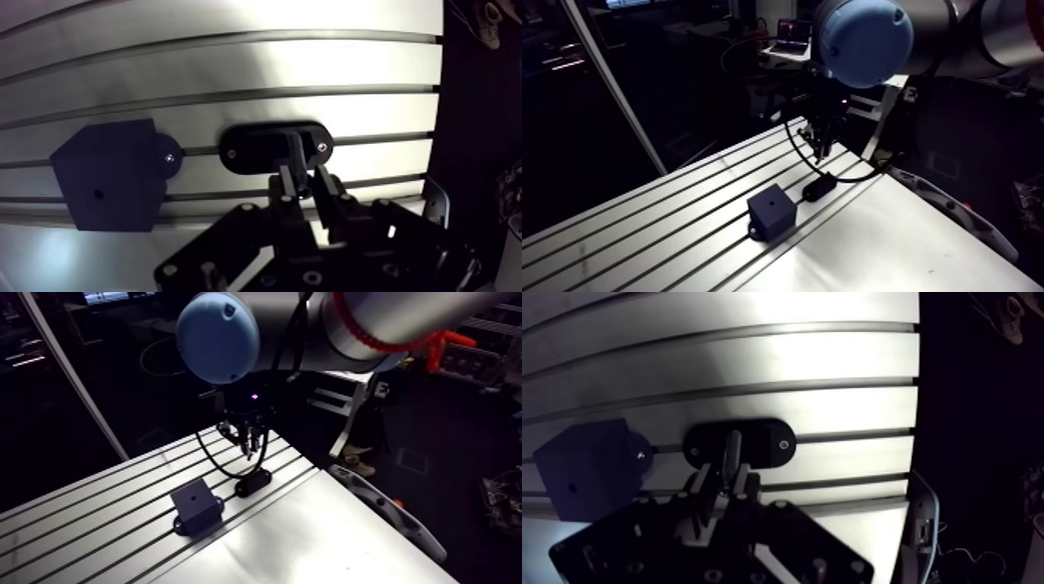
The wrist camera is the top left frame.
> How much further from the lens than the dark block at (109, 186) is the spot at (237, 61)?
32 mm
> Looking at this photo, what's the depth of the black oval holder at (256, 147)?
261 mm
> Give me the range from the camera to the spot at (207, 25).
229 mm
